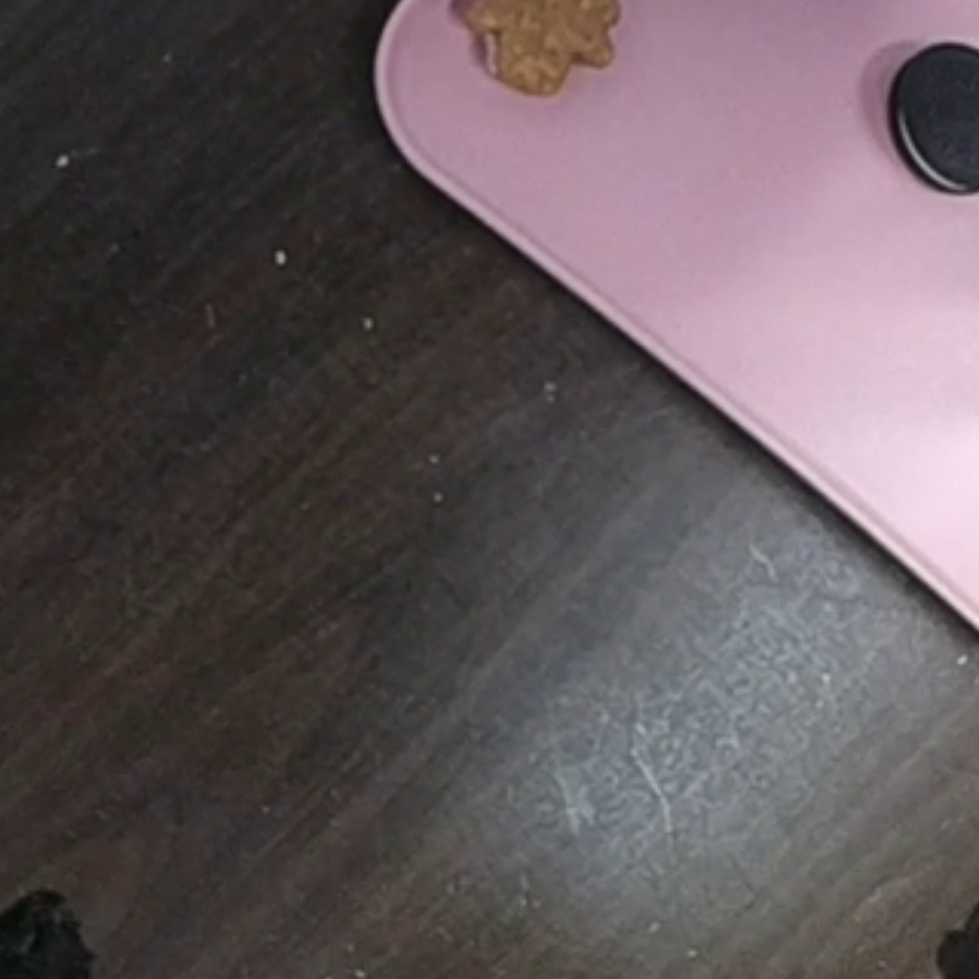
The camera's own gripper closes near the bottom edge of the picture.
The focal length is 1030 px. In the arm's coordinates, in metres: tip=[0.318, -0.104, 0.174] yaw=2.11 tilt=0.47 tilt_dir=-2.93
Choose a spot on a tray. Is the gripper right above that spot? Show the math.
Tray: pixel (919, 344)
Where the gripper would land: (407, 658)
Error right in the picture ≈ 0.146 m
Error up in the picture ≈ 0.085 m
Picture right, in the arm's axes = (cos(yaw), sin(yaw)) = (cos(2.11), sin(2.11)) = (-0.513, 0.858)
Picture up, in the arm's axes = (-sin(yaw), cos(yaw)) = (-0.858, -0.513)
Move = error right × picture right + error up × picture up = 0.146 × (-0.513, 0.858) + 0.085 × (-0.858, -0.513) = (-0.148, 0.082) m
Goal = tip + move = (0.318, -0.104) + (-0.148, 0.082) = (0.170, -0.022) m
Distance to move = √((-0.148)² + 0.082²) = 0.169 m
Lined up (within 0.02 m)? 0.169 ≥ 0.02, so no
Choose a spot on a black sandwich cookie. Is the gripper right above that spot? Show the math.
Black sandwich cookie: pixel (959, 123)
Where the gripper would land: (407, 658)
Error right in the picture ≈ 0.156 m
Error up in the picture ≈ 0.149 m
Picture right, in the arm's axes = (cos(yaw), sin(yaw)) = (cos(2.11), sin(2.11)) = (-0.513, 0.858)
Picture up, in the arm's axes = (-sin(yaw), cos(yaw)) = (-0.858, -0.513)
Move = error right × picture right + error up × picture up = 0.156 × (-0.513, 0.858) + 0.149 × (-0.858, -0.513) = (-0.208, 0.057) m
Goal = tip + move = (0.318, -0.104) + (-0.208, 0.057) = (0.110, -0.047) m
Distance to move = √((-0.208)² + 0.057²) = 0.216 m
Lined up (within 0.02 m)? 0.216 ≥ 0.02, so no
